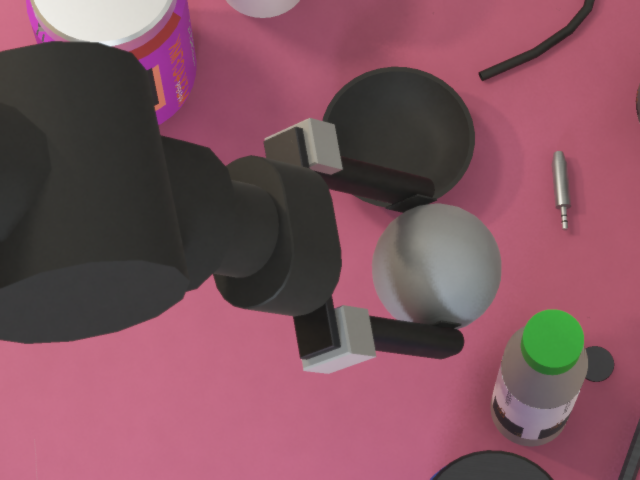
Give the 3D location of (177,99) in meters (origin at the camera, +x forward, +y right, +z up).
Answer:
(1.125, -0.082, 0.081)

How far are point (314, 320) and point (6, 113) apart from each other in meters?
0.207

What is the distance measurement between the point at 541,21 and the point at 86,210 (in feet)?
1.559

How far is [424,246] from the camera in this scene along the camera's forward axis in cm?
97.9

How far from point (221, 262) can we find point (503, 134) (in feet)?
1.109

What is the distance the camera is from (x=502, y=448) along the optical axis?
1.071 meters

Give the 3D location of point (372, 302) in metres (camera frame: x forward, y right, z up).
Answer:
(1.101, 0.029, -0.035)

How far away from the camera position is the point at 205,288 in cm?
110.5

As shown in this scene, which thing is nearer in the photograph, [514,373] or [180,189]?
[180,189]

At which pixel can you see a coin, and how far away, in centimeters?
(599, 364), 108.5 centimeters

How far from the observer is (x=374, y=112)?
1.136 metres

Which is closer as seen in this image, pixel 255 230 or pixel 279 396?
pixel 255 230

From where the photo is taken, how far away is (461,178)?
43.38 inches

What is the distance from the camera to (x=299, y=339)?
3.003 ft

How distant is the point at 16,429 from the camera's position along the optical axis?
107.6cm

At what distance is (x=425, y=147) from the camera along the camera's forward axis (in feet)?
3.707

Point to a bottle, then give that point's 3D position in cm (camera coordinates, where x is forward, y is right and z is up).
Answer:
(539,378), at (97.5, 10.9, -6.9)

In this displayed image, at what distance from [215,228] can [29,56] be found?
110 millimetres
